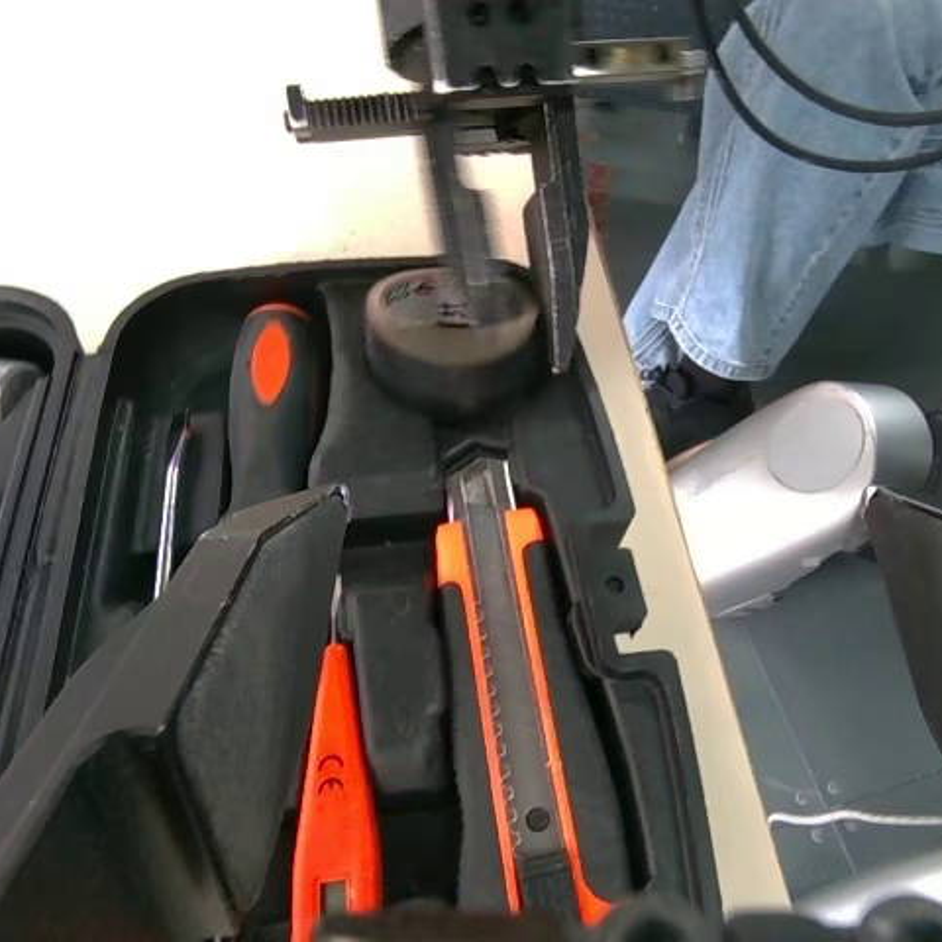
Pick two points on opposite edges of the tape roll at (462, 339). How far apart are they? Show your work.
Real size ≈ 5.0 cm
Endpoints: (365, 349), (537, 332)
Apparent size = √((537 - 365)² + (349 - 332)²) = 173 px
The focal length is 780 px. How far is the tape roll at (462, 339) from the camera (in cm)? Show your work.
Depth = focal length · real size / apparent size = 780 · 5.0 / 173 = 22.5 cm
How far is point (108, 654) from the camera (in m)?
0.07
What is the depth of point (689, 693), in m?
0.21
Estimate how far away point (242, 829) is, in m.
0.07
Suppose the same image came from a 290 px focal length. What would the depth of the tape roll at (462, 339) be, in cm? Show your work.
Depth = focal length · real size / apparent size = 290 · 5.0 / 173 = 8.4 cm
